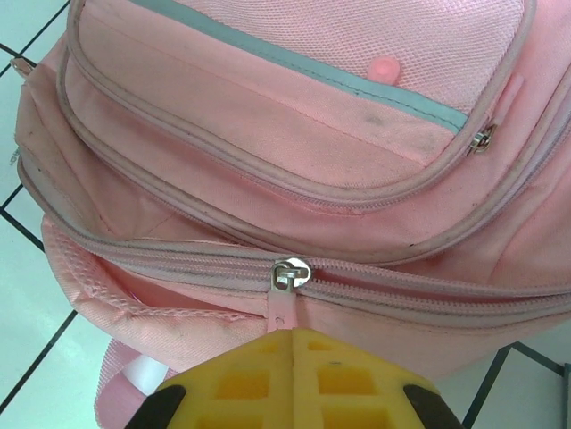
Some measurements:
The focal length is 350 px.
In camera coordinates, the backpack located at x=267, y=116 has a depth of 158mm.
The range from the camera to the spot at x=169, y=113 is 165mm.
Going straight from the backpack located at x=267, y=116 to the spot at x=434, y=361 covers 118mm.
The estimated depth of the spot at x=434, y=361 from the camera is 122mm.
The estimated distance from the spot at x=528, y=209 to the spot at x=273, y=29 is 140mm.
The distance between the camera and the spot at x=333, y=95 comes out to 156mm.
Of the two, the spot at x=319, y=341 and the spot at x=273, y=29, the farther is the spot at x=273, y=29.
